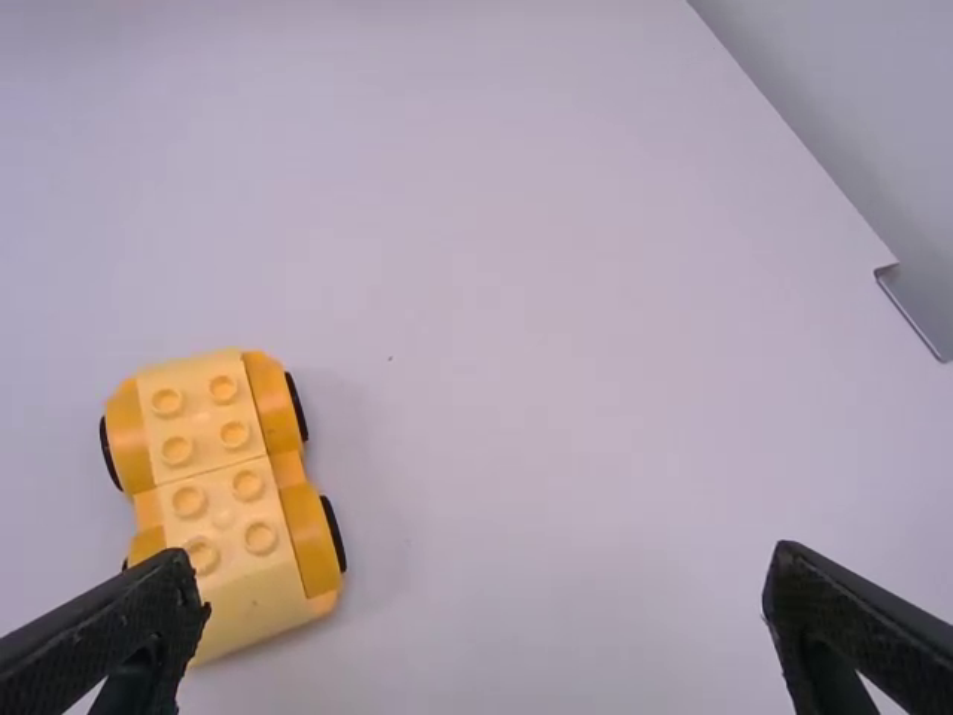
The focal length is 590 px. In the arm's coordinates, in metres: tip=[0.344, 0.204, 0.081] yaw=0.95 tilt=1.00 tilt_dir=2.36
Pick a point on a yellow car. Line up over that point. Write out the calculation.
Yellow car: at (203, 435)
Spot straight below the gripper: (398, 644)
Gap right in the image: about -0.067 m
Gap up in the image: about 0.053 m
Image right, in the arm's axes = (cos(yaw), sin(yaw)) = (cos(0.95), sin(0.95)) = (0.582, 0.813)
Image up, in the arm's axes = (-sin(yaw), cos(yaw)) = (-0.813, 0.582)
Move = gap right * image right + gap up * image up = -0.067 * (0.582, 0.813) + 0.053 * (-0.813, 0.582) = (-0.082, -0.024) m
Goal = tip + move = (0.344, 0.204) + (-0.082, -0.024) = (0.262, 0.180) m
Length of the move = sqrt((-0.082)^2 + (-0.024)^2) = 0.085 m
Lined up before the move (within 0.02 m)? 0.085 >= 0.02, so no
